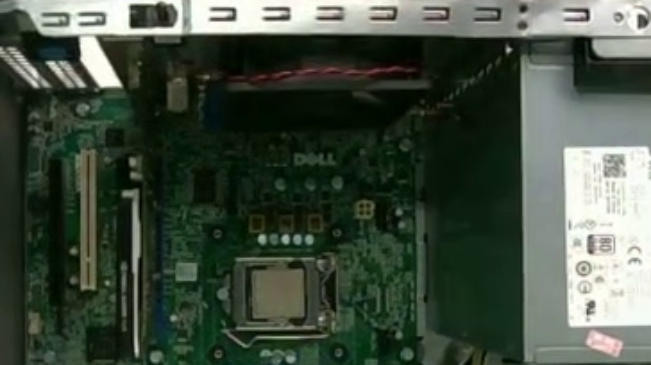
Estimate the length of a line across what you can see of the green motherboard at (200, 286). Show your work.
True size ≈ 24.2 cm
Edges: (27, 286), (415, 286)
Apparent size = 415 − 27 = 388 px
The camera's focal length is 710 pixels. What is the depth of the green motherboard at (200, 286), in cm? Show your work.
Depth = focal length × true size ÷ apparent size = 710 × 24.2 ÷ 388 = 44.3 cm
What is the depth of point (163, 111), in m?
0.44
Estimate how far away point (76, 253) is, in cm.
42.8
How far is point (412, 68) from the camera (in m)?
0.30
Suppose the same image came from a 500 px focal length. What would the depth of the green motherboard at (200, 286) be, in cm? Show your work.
Depth = focal length × true size ÷ apparent size = 500 × 24.2 ÷ 388 = 31.2 cm
